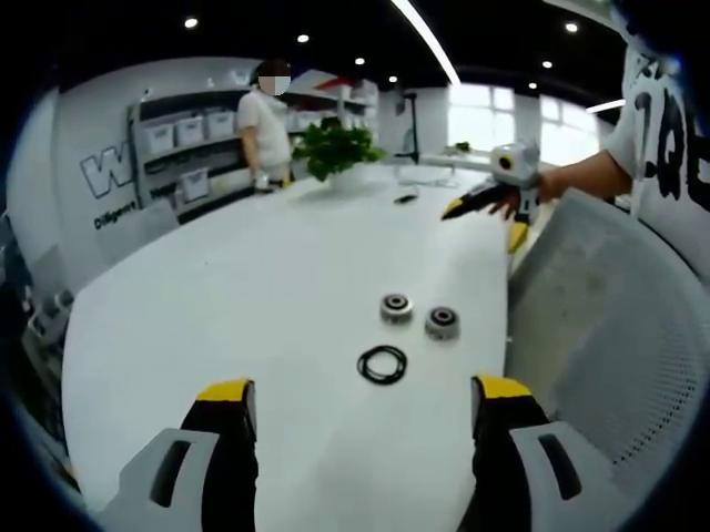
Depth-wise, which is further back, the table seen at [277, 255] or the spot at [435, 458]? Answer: the table seen at [277, 255]
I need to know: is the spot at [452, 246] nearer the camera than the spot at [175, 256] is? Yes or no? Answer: yes
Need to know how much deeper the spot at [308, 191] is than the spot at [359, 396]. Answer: 864 mm
